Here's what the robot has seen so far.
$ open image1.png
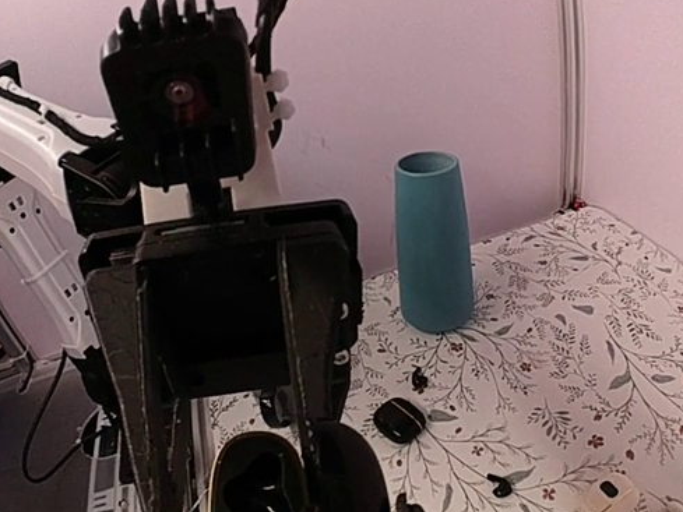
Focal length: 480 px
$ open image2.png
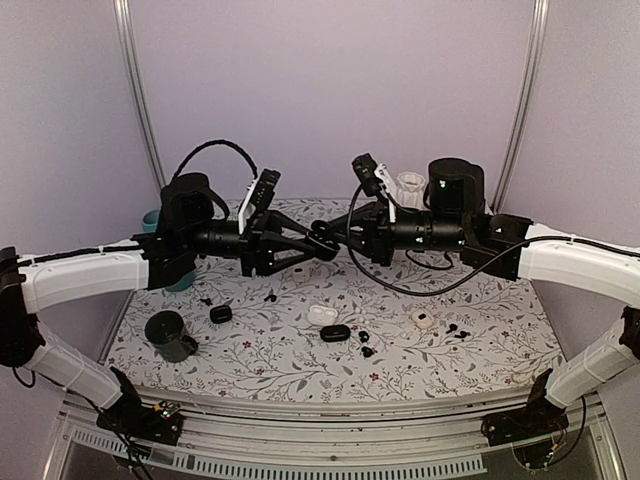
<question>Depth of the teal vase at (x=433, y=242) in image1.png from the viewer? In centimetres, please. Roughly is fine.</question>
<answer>53 centimetres</answer>
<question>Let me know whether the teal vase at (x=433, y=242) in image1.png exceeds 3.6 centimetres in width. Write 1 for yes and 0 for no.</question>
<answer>1</answer>
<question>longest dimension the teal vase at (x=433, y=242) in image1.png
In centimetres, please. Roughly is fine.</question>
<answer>22 centimetres</answer>
